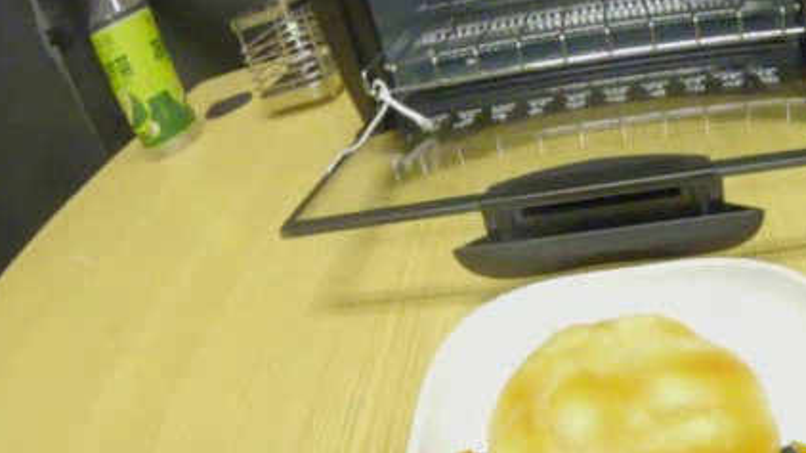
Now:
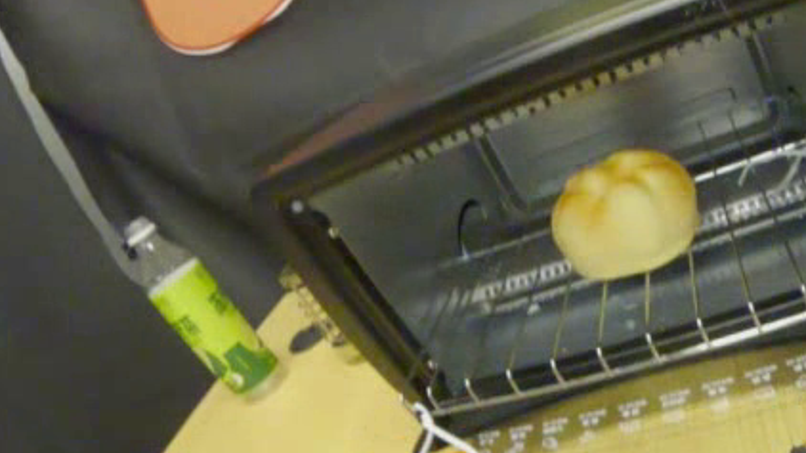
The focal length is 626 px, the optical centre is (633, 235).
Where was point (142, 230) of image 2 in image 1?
out of view
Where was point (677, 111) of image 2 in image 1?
out of view
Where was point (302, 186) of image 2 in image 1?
out of view
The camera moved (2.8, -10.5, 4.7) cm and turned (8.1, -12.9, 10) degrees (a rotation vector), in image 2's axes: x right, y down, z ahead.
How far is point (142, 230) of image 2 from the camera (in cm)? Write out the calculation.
Same point in image 1: out of view, so can't triangulate
Estimated depth: about 38.4 cm
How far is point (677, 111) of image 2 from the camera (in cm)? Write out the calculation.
Same point in image 1: out of view, so can't triangulate
Estimated depth: about 41.5 cm
